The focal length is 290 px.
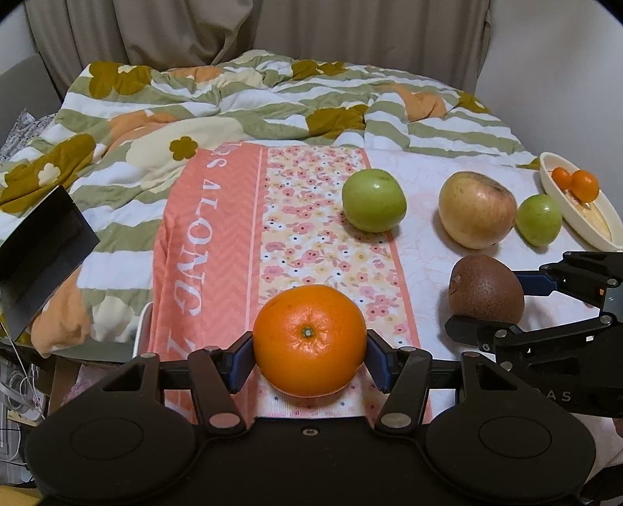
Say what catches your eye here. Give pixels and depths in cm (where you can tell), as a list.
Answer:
- orange [309,338]: 12.4 cm
- cream dish [579,206]
- floral quilt [241,104]: 71.2 cm

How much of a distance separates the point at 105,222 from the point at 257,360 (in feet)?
1.806

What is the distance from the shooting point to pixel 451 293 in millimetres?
180

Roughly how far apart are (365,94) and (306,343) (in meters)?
0.892

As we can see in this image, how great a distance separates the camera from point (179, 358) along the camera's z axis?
0.517 feet

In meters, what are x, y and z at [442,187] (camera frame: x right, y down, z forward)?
(0.113, -0.072, 0.224)

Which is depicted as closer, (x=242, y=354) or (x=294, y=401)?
(x=242, y=354)

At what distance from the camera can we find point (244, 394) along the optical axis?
0.164 meters

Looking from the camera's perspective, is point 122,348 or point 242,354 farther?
point 122,348

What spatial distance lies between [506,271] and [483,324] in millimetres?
47

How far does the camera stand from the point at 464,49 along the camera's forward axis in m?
0.969

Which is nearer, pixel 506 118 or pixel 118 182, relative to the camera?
pixel 118 182

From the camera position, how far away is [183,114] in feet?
2.184

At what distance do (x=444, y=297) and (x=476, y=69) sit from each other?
4.787ft

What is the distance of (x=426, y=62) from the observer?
1.120 metres

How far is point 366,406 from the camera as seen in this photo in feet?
0.536

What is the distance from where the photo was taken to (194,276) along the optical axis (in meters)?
0.204

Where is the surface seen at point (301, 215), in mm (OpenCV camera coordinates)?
(-8, -49, 247)
